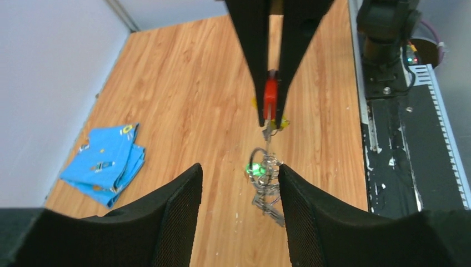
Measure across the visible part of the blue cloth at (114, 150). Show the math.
Physical size ~ 19.2 cm
Edges: (85, 194), (133, 124)
Size in pixels = sqrt((133 - 85)**2 + (194 - 124)**2) = 85 px
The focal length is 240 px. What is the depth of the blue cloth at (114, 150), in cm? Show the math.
Depth = focal length * physical size / size in pixels = 240 * 19.2 / 85 = 54.2 cm
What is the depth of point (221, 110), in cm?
55.1
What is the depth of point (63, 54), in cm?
65.4
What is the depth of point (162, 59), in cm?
71.6
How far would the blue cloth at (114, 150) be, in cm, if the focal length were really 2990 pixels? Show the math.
Depth = focal length * physical size / size in pixels = 2990 * 19.2 / 85 = 675.4 cm
